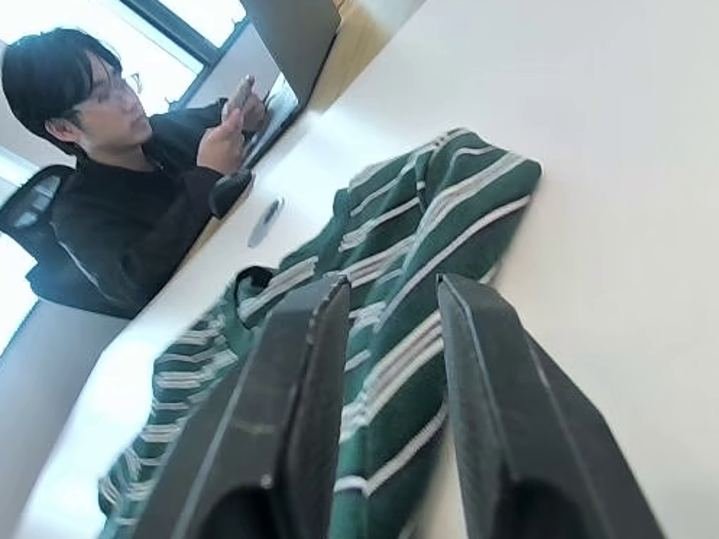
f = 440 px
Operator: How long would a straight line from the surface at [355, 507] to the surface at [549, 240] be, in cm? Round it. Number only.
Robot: 12
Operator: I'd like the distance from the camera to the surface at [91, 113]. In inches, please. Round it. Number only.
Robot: 36
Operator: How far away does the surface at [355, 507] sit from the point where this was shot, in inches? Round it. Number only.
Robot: 5
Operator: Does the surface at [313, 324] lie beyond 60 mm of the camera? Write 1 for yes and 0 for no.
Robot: 1
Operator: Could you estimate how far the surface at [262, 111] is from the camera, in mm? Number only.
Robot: 940
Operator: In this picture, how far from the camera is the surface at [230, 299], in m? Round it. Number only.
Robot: 0.35
